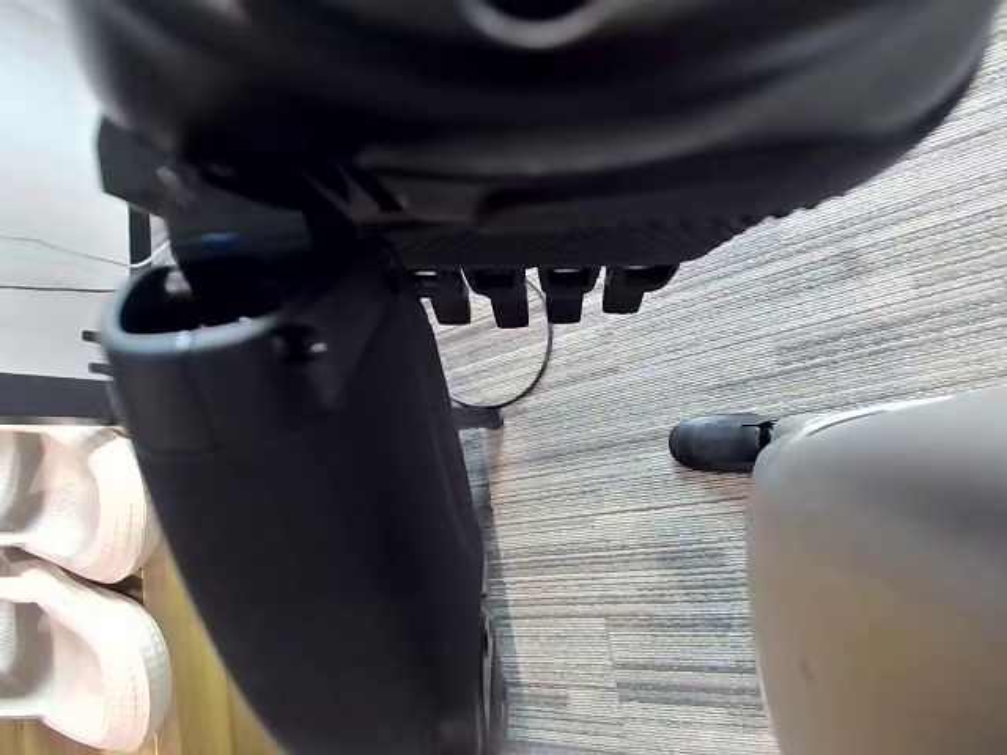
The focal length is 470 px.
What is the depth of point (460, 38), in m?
0.038
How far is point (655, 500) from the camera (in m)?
0.575
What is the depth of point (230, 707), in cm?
31.0
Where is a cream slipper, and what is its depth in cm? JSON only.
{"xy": [74, 504], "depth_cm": 27.7}
